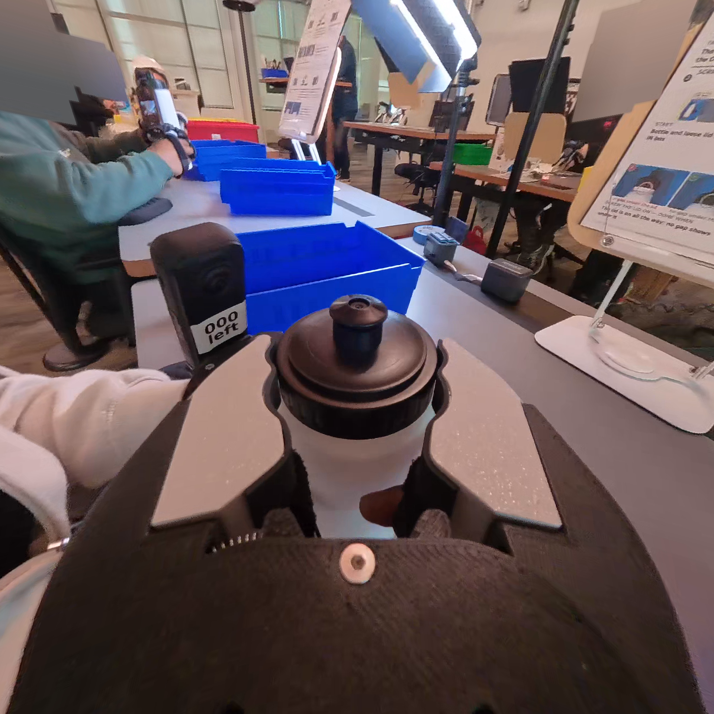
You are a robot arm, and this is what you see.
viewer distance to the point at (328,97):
835 mm
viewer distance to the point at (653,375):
427 mm
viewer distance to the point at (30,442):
200 mm
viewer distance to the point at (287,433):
80 mm
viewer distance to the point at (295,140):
989 mm
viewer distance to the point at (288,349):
118 mm
